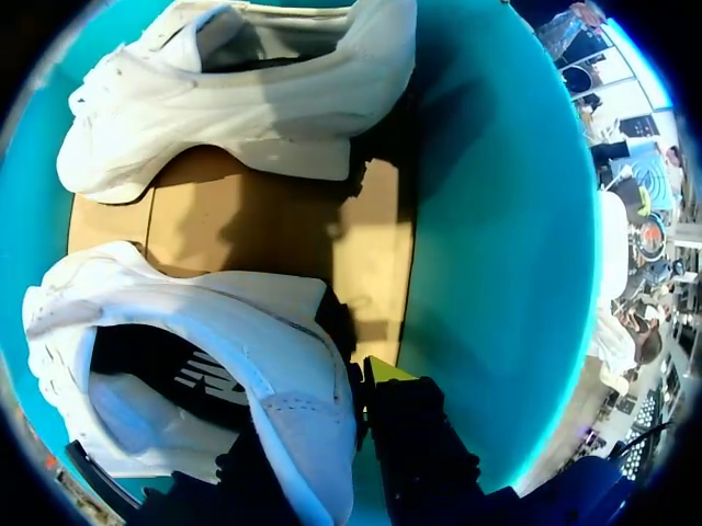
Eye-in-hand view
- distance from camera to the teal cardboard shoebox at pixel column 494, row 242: 8.8cm
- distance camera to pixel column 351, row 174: 15.9cm
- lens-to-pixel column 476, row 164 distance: 10.1cm
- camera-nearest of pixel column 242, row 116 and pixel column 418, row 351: pixel column 242, row 116
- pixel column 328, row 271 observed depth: 15.9cm
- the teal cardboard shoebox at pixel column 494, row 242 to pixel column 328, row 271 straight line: 10.6cm
